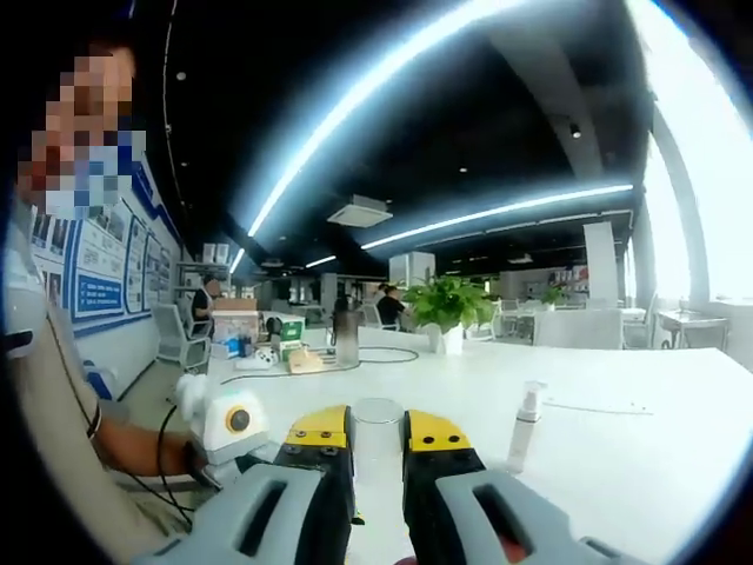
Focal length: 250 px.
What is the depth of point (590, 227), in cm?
400.4
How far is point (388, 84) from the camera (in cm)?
164.6
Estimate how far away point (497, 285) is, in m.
5.471
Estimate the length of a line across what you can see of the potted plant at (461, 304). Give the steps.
Physical span ≈ 27.5 cm
Opposite edges: (424, 326), (484, 291)
Span in the image = √((484 − 424)² + (326 − 291)²) = 69 px
